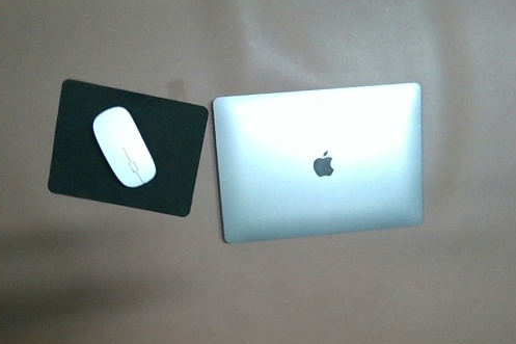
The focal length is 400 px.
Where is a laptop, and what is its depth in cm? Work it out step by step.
Location: (318, 161)
Opposite edges: (218, 170), (420, 155)
Apparent size = sqrt((420 - 218)^2 + (170 - 155)^2) = 203 px
Real size ≈ 30.1 cm
Distance = focal length * real size / apparent size = 400 * 30.1 / 203 = 59.3 cm
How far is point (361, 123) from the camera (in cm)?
58.3
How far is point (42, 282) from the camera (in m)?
0.59
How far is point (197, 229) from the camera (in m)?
0.60
